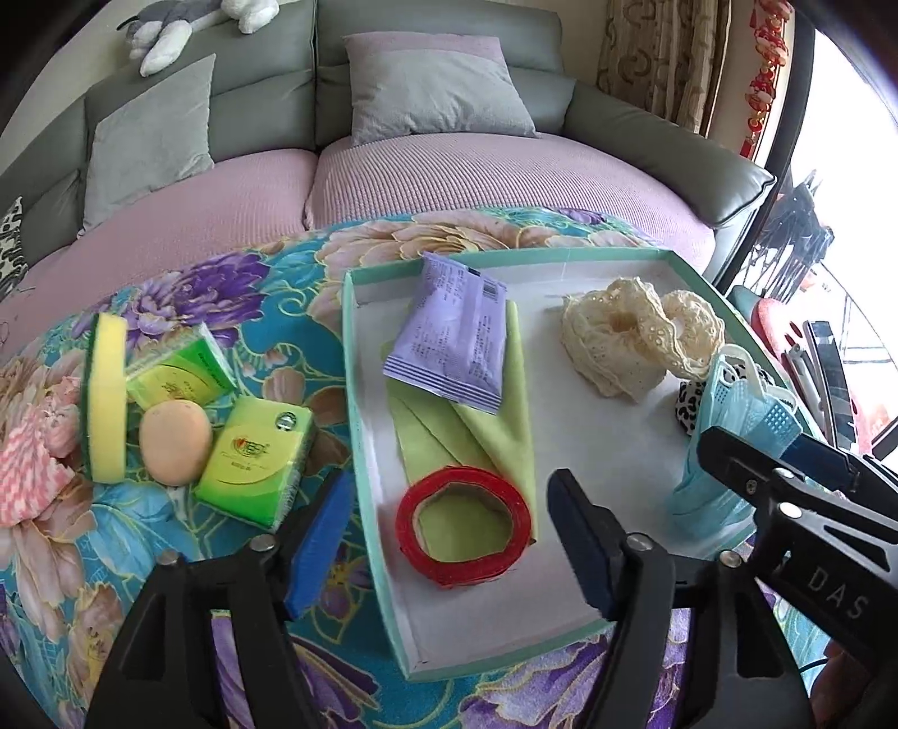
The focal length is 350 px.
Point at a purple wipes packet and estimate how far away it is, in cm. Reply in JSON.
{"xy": [455, 342], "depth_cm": 18.0}
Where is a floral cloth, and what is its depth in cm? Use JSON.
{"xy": [253, 270], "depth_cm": 26.4}
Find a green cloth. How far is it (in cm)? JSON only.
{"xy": [505, 443], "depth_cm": 16.1}
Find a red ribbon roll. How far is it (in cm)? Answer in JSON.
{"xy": [463, 527], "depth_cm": 14.7}
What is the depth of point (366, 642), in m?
0.117
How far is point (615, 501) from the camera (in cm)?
15.6
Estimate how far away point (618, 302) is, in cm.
19.5
